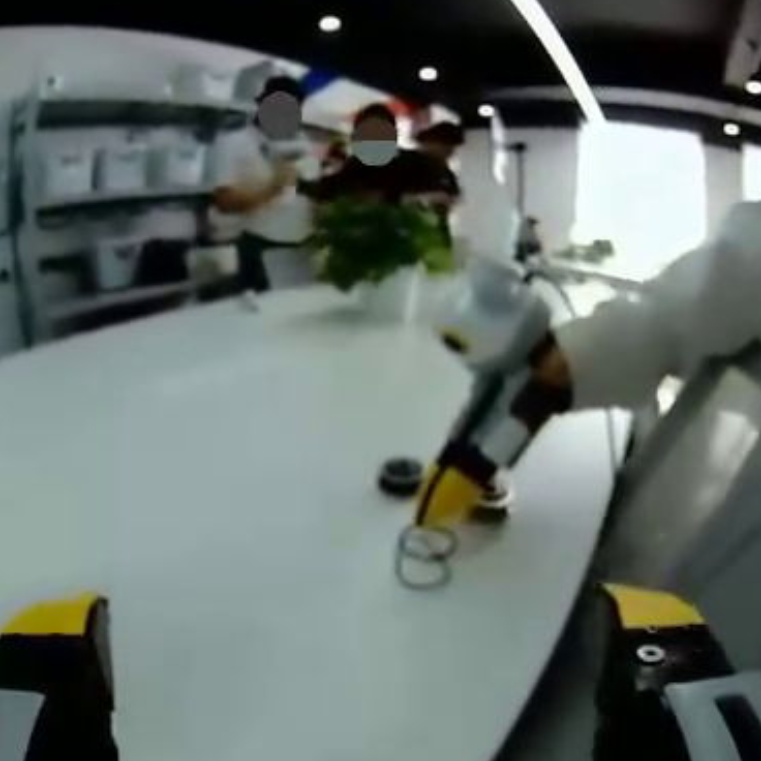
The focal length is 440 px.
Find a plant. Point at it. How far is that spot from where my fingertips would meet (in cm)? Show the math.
Where the fingertips would meet: pixel (355, 600), depth ≈ 11.6 cm
Plant: pixel (362, 238), depth ≈ 93.1 cm
Forward = object depth - fingertip depth = 93.1 - 11.6 = 81.5 cm
Right of the fingertips ≈ 4.0 cm
Down from the fingertips ≈ -40.5 cm
Total distance = √(forward² + right² + down²) = √(81.5² + 4.0² + (-40.5)²) = 91.1 cm
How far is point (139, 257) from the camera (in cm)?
217.7
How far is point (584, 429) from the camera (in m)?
0.486
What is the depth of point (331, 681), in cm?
20.9
